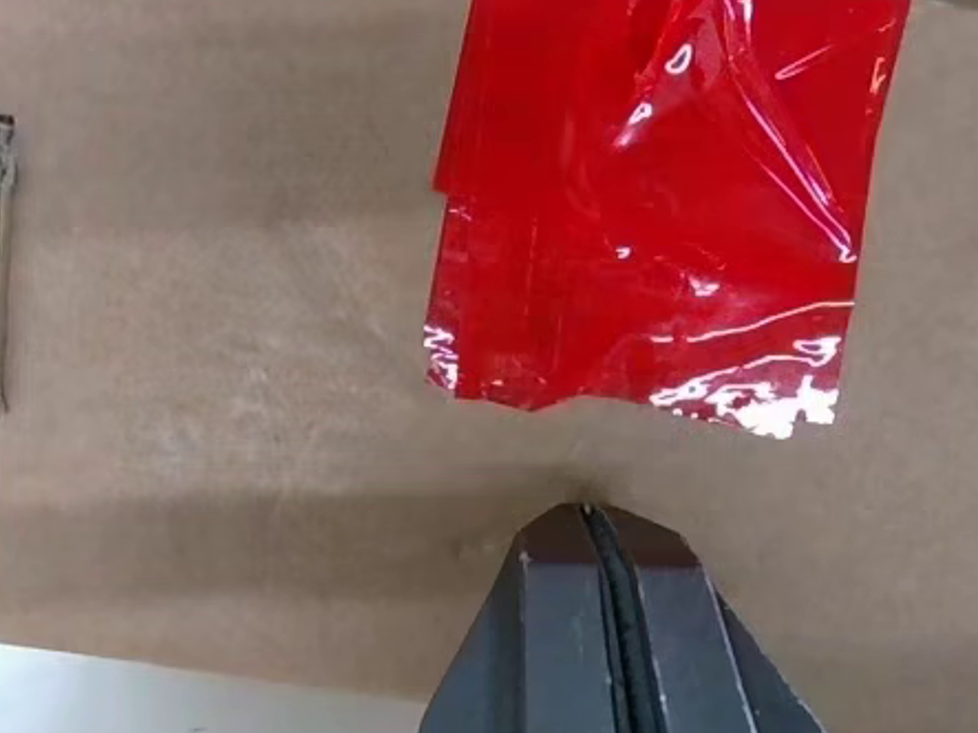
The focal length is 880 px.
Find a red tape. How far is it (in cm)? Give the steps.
Position in the image: (665, 120)
Endpoints: (443, 147), (862, 223)
Apparent size = √((862 − 443)² + (223 − 147)²) = 426 px
Actual size ≈ 4.9 cm
Depth = focal length × actual size ÷ apparent size = 880 × 4.9 ÷ 426 = 10.1 cm
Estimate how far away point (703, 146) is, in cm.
9.7
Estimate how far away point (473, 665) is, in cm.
7.1
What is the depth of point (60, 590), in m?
0.103
